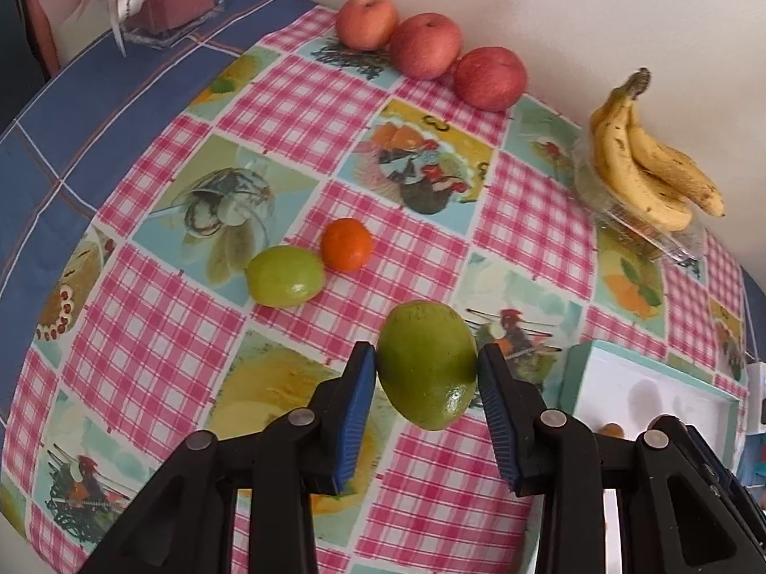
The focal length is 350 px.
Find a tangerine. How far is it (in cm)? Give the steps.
Position in the image: (345, 240)
Opposite edges: (346, 217), (346, 271)
Size in the image = 271 - 217 = 54 px
Physical size ≈ 3.5 cm
Distance from the camera = focal length · physical size / size in the image = 350 · 3.5 / 54 = 22.7 cm
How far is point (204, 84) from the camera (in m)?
0.266
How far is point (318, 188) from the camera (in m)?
0.257
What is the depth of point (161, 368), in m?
0.174
